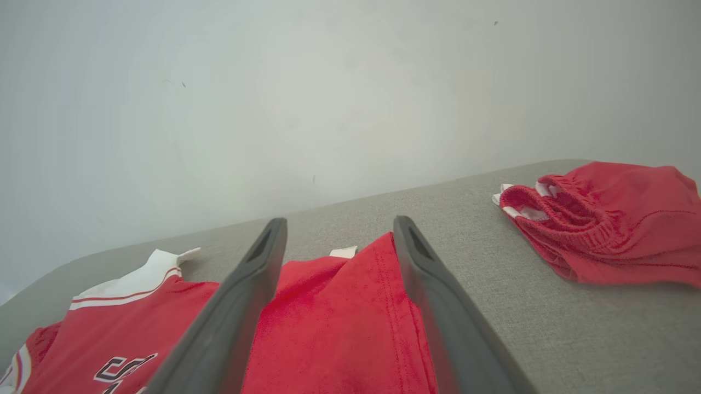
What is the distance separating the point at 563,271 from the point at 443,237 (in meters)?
0.107

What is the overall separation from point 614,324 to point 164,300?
401 mm

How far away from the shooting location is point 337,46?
473 mm

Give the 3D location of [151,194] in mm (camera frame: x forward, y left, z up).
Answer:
(626, 470, 55)

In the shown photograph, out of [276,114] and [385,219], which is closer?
[385,219]

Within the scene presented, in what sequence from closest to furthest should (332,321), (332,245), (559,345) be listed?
(559,345), (332,321), (332,245)

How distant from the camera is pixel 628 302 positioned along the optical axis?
18.2 centimetres

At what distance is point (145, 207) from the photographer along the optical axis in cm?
64.2

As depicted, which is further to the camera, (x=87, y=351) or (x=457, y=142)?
(x=457, y=142)

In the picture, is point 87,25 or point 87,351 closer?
point 87,351

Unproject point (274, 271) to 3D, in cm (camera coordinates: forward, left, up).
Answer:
(9.2, 2.6, -1.8)

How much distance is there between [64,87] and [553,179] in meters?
0.865

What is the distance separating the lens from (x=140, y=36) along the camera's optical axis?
48.0 centimetres

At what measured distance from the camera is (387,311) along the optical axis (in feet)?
0.690

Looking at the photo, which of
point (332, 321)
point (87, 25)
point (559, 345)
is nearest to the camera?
point (559, 345)

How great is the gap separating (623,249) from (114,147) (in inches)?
32.93

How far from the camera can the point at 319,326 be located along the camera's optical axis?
0.220 metres

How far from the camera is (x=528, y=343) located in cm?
17.6

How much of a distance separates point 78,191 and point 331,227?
0.693m

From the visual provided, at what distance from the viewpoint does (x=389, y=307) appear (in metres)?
0.212

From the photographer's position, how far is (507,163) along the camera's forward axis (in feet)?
1.811

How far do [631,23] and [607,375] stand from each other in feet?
1.985

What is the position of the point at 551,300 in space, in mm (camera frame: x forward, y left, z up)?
(198, -150, -62)
